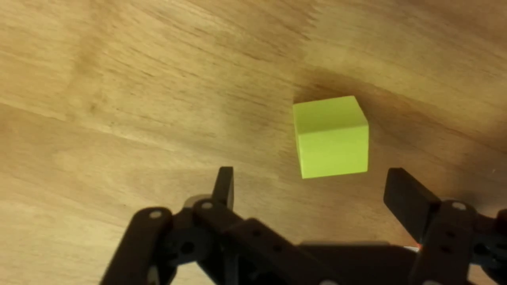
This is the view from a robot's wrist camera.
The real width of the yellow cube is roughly 3.5 cm.
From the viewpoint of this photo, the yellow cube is 14.0 cm away.
